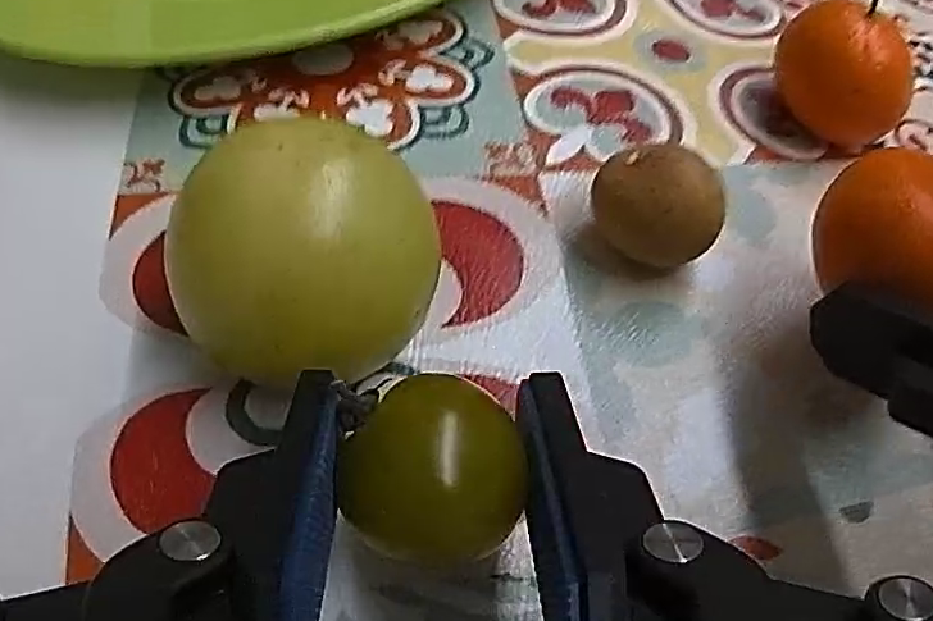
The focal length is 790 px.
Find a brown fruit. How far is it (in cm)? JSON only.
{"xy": [658, 206], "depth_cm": 15.2}
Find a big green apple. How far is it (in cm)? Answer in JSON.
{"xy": [301, 264], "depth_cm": 11.9}
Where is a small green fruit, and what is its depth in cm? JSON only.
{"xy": [436, 469], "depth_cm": 10.3}
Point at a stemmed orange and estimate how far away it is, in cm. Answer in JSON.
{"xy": [843, 72], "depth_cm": 17.8}
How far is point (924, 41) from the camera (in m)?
0.24
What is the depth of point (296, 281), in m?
0.12
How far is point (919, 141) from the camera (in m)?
0.20
